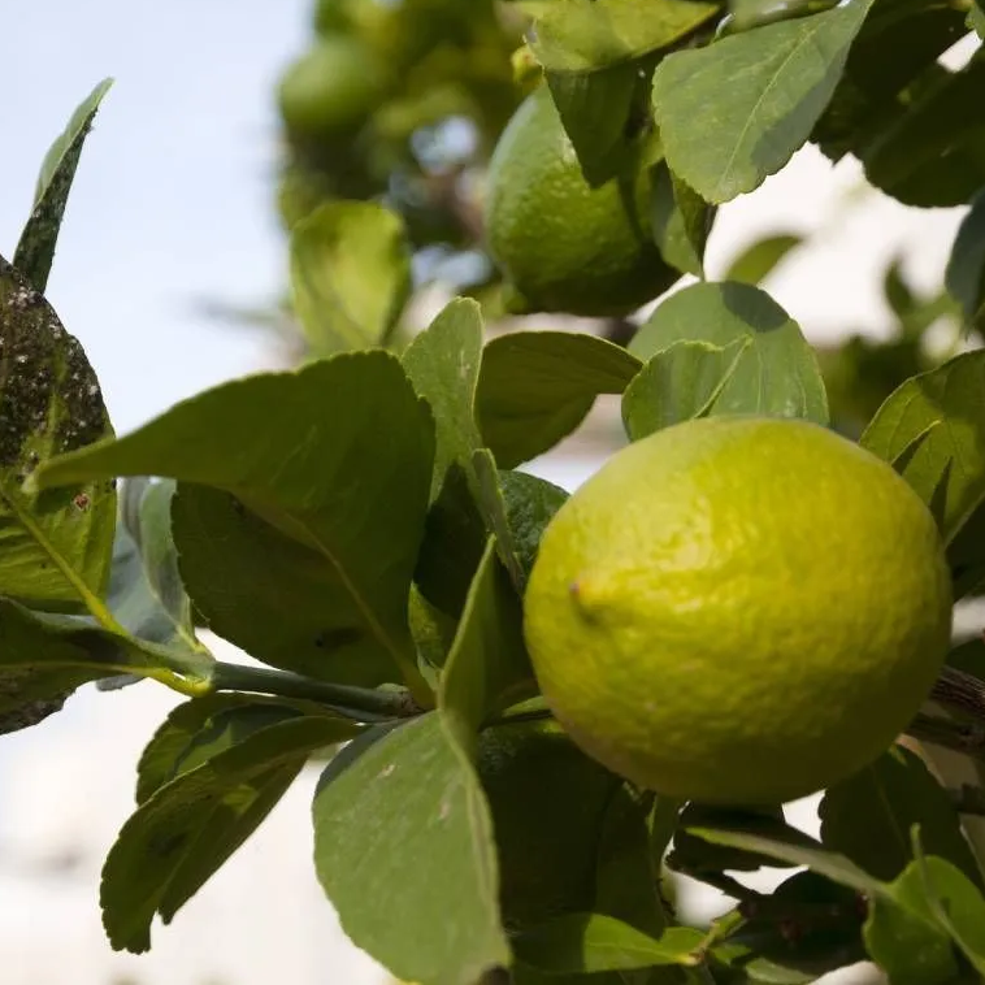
Please tell me the depth of the point at x=498, y=382 as seen from the camera. Tell me briefly.
About 43.6 cm from the camera.
Of the two, the green lemon near x=738, y=611 and the green stem near x=312, y=690, which is closest to the camera? Tell me briefly.
The green lemon, it seems.
How far is the green lemon near x=738, y=611 to the green stem near x=312, y=690? Answer in a sentence.
I'd say 9.0 cm.
Distance of the point at x=775, y=127 from camera < 17 cm? Write 1 for yes and 0 for no.
0
Please verify whether the lens is less than 60 cm from the point at x=537, y=741. Write 1 for yes and 0 for no.
1
Quick one: depth of the point at x=628, y=265? Answer in a sentence.
I'd estimate 47.3 cm.
